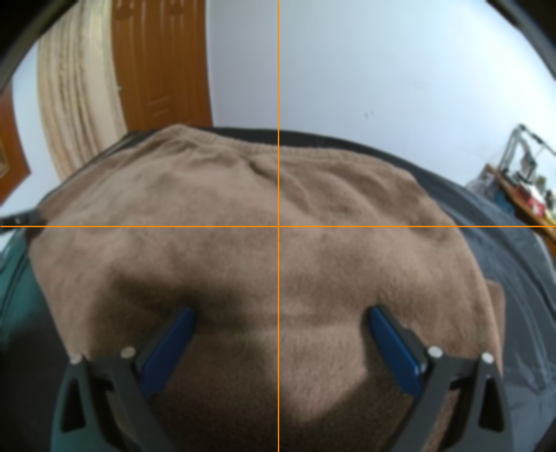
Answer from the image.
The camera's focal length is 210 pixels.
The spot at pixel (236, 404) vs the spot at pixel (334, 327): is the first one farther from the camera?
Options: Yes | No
No
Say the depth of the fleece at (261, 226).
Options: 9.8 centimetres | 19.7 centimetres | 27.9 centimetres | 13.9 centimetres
13.9 centimetres
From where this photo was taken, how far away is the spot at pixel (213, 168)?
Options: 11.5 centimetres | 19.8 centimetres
19.8 centimetres
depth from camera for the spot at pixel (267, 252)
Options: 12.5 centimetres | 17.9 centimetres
12.5 centimetres
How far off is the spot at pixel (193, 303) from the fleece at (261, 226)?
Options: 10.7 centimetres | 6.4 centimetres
6.4 centimetres
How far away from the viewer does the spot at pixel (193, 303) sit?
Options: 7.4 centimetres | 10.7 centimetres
10.7 centimetres
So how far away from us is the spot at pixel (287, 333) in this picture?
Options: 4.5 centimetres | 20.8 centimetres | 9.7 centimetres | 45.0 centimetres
9.7 centimetres
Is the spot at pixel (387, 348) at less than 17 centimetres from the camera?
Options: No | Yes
Yes
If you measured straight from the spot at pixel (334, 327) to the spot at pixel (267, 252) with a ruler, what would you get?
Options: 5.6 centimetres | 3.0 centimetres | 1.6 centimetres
5.6 centimetres
